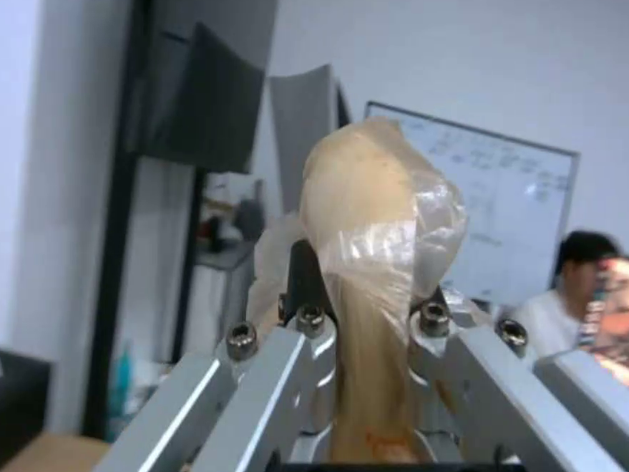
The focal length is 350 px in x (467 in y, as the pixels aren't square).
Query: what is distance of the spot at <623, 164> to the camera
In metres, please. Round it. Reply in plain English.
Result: Along the camera's viewing axis, the spot at <623, 164> is 2.6 metres out.
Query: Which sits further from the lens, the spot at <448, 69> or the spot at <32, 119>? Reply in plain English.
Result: Between the spot at <32, 119> and the spot at <448, 69>, the more distant from the lens is the spot at <448, 69>.
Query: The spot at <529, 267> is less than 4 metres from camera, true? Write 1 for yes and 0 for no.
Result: 1
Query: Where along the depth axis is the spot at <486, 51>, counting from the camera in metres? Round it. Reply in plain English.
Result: The distance between the lens and the spot at <486, 51> is 2.6 metres.
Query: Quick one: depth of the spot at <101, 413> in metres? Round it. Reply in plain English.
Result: The distance between the lens and the spot at <101, 413> is 0.8 metres.
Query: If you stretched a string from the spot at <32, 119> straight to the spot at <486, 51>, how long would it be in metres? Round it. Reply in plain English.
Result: The spot at <486, 51> lies at a distance from the spot at <32, 119> of about 2.8 metres.
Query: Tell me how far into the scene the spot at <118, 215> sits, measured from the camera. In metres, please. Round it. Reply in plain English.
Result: The spot at <118, 215> lies at roughly 0.8 metres from the camera.
